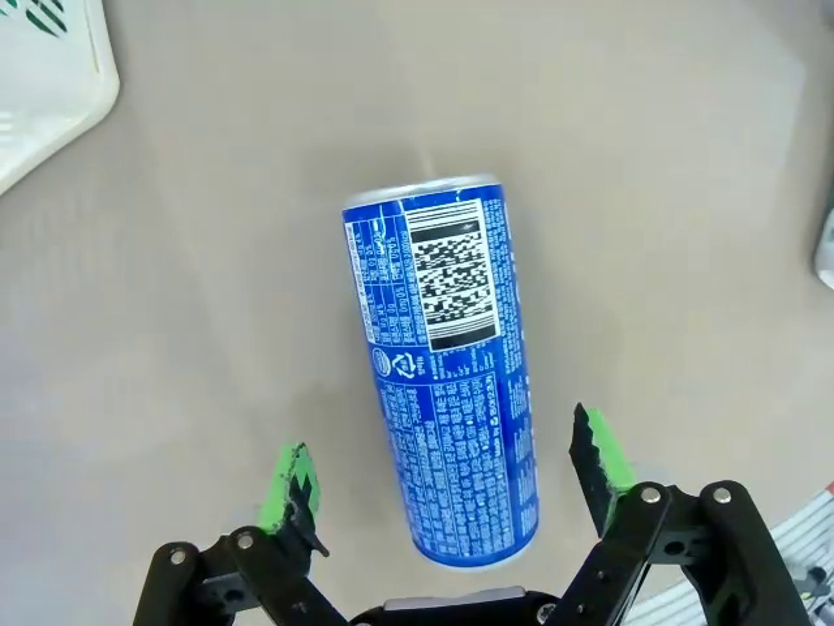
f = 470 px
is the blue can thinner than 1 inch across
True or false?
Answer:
false
